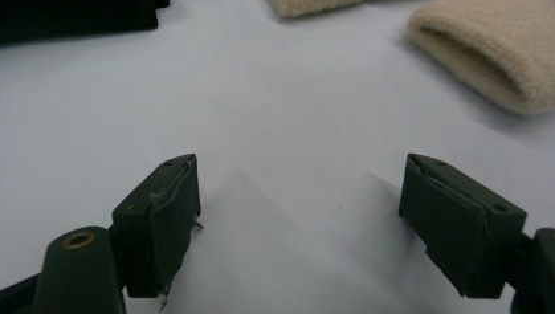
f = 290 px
Prompt: How far off is the spot at pixel (208,202) from whoever took this picture? Round it.
Response: Roughly 0.11 meters.

Prompt: I want to know how far the spot at pixel (41,21) is from the camera. Round it.
Response: About 0.15 meters.

Prompt: Check which of the spot at pixel (44,61) and the spot at pixel (205,241) is farther from the camera.
Response: Looks like the spot at pixel (44,61).

Prompt: Between the spot at pixel (286,126) and the spot at pixel (261,24), which is at greater depth?
Response: Looks like the spot at pixel (261,24).

